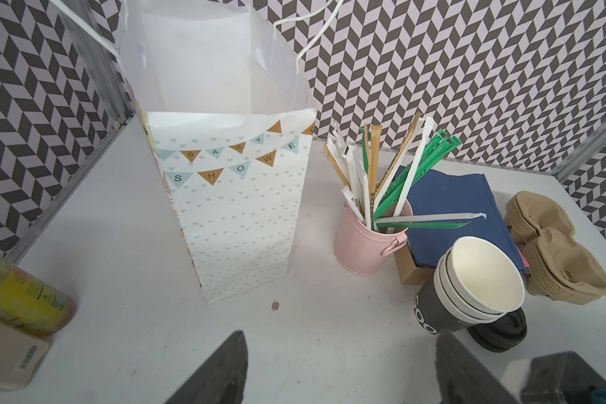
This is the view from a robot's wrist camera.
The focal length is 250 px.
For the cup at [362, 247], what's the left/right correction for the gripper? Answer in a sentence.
Seen from the wrist camera, the cup at [362, 247] is offset from the fingertips by 4.6 centimeters right.
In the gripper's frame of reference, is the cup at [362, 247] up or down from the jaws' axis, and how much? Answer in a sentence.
The TCP, moving up or down in gripper coordinates to center on the cup at [362, 247], needs to go 13.5 centimeters down.
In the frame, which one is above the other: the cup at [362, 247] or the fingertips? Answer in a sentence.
In the frame, the cup at [362, 247] is above the fingertips.
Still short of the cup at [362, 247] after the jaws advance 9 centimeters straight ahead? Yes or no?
Yes.
